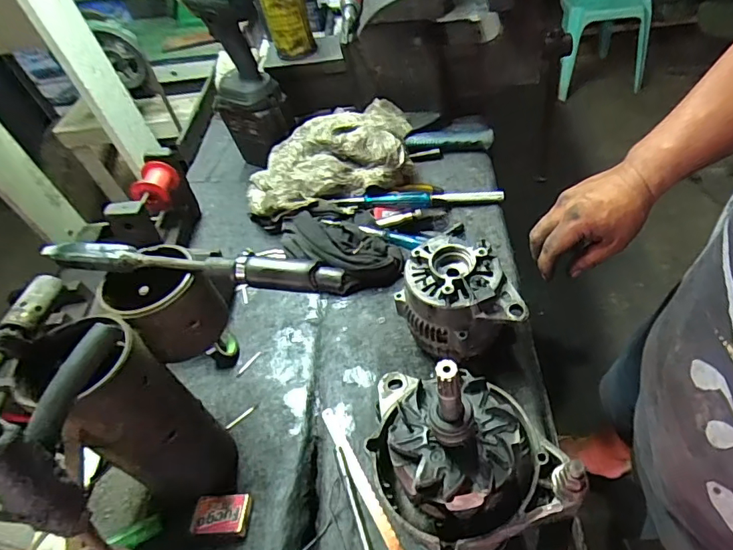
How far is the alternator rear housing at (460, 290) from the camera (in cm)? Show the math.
Opposite edges: (422, 243), (487, 350)
Physical span ~ 15.6 cm
Span in pixels = sqrt((487 - 422)**2 + (350 - 243)**2) = 125 px
Focal length ~ 490 px
Distance from the camera = focal length * physical span / span in pixels = 490 * 15.6 / 125 = 61.2 cm
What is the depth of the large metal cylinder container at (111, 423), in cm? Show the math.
Opposite edges: (56, 327), (215, 494)
Physical span ~ 22.3 cm
Span in pixels = sqrt((215 - 56)**2 + (494 - 327)**2) = 231 px
Distance from the camera = focal length * physical span / span in pixels = 490 * 22.3 / 231 = 47.3 cm
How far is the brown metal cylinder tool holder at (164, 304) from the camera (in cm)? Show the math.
Opposite edges: (101, 305), (229, 306)
Physical span ~ 12.6 cm
Span in pixels = sqrt((229 - 101)**2 + (306 - 305)**2) = 128 px
Distance from the camera = focal length * physical span / span in pixels = 490 * 12.6 / 128 = 48.2 cm
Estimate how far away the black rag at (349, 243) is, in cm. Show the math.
Opposite edges: (292, 215), (398, 279)
Physical span ~ 18.9 cm
Span in pixels = sqrt((398 - 292)**2 + (279 - 215)**2) = 124 px
Distance from the camera = focal length * physical span / span in pixels = 490 * 18.9 / 124 = 74.7 cm
